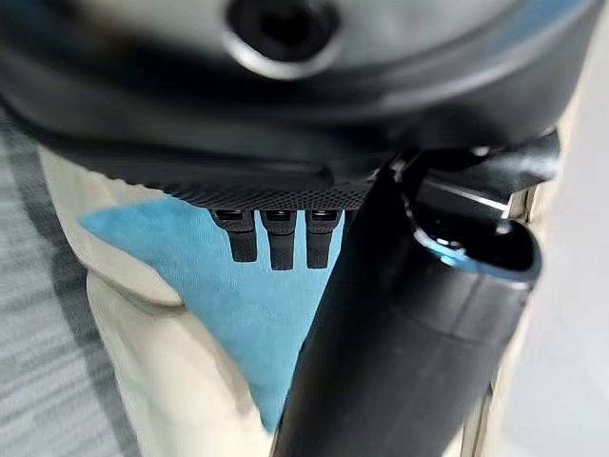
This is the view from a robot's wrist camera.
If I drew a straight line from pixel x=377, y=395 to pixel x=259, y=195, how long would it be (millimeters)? 64 mm
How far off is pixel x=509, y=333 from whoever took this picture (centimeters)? 6.2 cm
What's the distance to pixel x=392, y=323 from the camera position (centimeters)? 6.4 cm
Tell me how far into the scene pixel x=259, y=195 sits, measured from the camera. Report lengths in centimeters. 8.8 cm
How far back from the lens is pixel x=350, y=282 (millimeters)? 70 mm
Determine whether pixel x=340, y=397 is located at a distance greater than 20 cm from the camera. no
